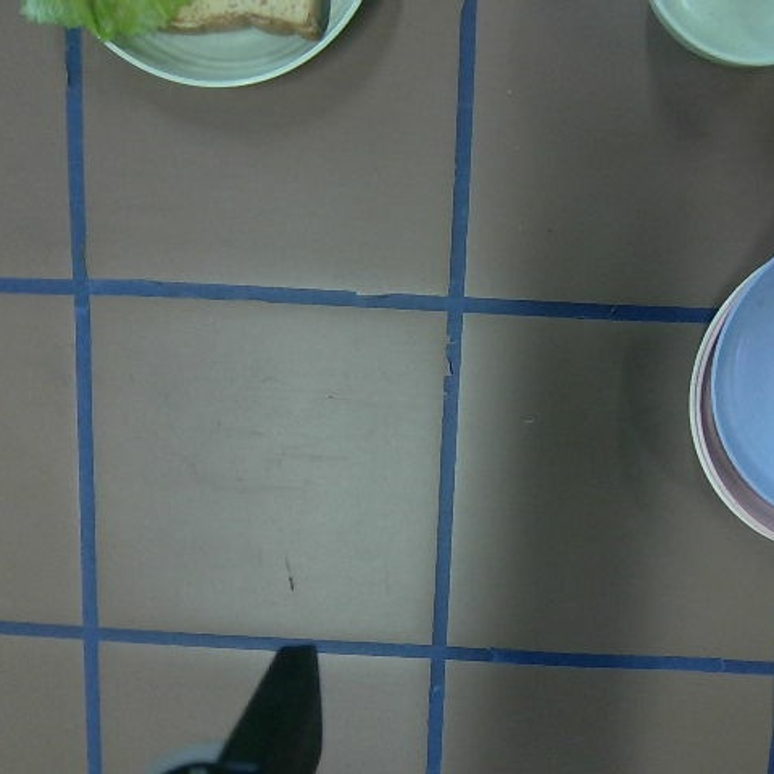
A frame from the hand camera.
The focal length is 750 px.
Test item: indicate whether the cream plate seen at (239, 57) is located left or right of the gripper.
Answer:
left
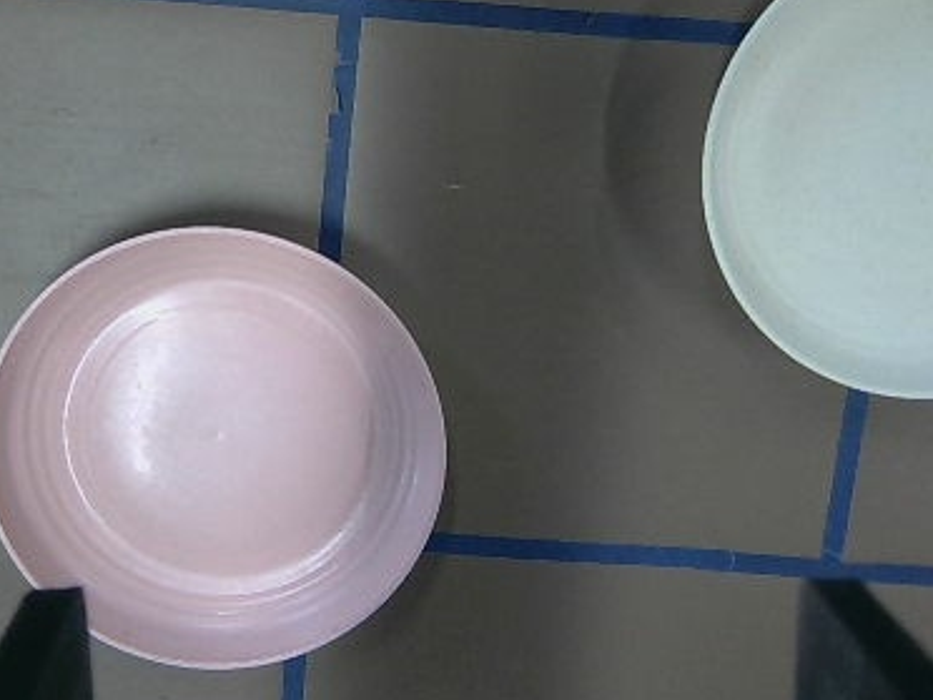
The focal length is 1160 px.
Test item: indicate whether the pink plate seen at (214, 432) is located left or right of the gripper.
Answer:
left
